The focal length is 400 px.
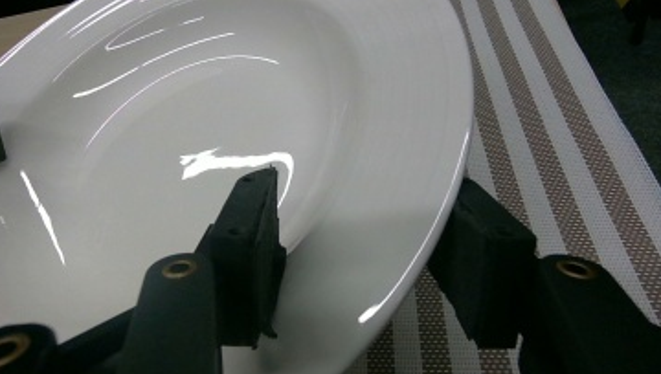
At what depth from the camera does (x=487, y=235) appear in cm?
7.1

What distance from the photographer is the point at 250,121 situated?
159 mm

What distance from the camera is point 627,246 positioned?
0.602 ft

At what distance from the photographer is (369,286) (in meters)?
0.08

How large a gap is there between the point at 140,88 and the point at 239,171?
0.08m

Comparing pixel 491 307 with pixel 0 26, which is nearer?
pixel 491 307

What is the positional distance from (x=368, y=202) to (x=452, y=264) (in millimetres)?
22

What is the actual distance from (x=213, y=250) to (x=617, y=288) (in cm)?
6.7

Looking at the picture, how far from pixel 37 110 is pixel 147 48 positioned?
0.06m

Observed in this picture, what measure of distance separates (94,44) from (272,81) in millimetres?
90

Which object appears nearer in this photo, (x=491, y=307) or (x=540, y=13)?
(x=491, y=307)

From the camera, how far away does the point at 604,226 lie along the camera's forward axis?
191 mm

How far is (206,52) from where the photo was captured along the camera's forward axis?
0.18 metres

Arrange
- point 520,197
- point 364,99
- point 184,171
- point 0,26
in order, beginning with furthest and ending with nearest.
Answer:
point 0,26
point 520,197
point 184,171
point 364,99

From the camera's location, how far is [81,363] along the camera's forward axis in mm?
62

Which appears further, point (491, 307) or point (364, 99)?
point (364, 99)

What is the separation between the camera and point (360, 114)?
102 mm

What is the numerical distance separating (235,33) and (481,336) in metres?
0.15

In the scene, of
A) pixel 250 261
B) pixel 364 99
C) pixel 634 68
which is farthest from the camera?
pixel 634 68

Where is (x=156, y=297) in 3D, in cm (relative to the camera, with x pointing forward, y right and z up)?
(6.1, -2.7, -1.7)

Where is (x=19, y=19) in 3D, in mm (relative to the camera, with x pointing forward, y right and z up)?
(508, -417, 225)

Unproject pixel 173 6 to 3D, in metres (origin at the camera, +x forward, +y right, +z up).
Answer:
(0.177, -0.072, 0.083)

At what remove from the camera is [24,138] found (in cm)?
16.6
